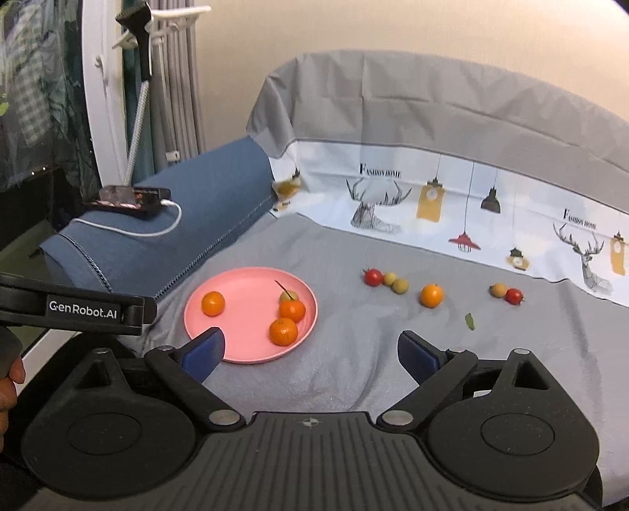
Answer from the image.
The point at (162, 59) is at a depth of 25.8 in.
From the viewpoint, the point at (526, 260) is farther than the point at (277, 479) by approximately 20.1 in.
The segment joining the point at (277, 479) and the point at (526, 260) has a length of 28.1 in.
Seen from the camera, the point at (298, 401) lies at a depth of 12.8 in.
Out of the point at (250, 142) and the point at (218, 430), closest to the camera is the point at (218, 430).
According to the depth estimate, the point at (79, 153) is 53.8 in from the camera.
